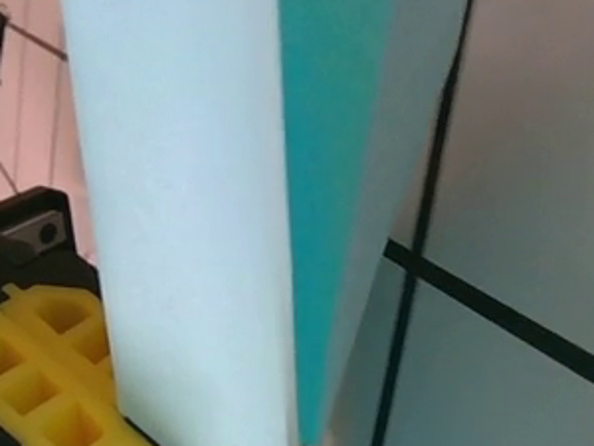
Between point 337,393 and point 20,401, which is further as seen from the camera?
point 337,393

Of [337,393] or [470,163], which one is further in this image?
[337,393]

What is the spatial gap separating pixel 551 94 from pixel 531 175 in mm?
13

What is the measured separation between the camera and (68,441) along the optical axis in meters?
0.152

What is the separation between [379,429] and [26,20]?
1.314 ft

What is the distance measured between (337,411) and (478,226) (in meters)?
0.060

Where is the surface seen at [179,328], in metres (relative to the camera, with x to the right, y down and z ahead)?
(-0.020, 0.017, 0.130)

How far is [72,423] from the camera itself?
0.152 metres

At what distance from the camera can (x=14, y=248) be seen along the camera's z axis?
0.609 ft

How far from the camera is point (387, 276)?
158 mm

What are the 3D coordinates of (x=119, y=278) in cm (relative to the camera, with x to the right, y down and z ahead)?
(-3.2, 1.0, 14.2)

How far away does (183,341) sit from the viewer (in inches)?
5.11

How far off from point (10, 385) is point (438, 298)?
8.5 centimetres

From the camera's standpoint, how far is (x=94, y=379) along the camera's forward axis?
0.158 m

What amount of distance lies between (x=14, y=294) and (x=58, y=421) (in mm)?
35

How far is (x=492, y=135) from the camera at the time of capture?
0.436ft

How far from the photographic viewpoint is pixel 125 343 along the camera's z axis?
145 millimetres

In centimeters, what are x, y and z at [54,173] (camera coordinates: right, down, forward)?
(-12.8, -2.6, 40.7)

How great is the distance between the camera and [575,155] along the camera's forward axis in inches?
4.65

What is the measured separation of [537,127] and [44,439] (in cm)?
10.4
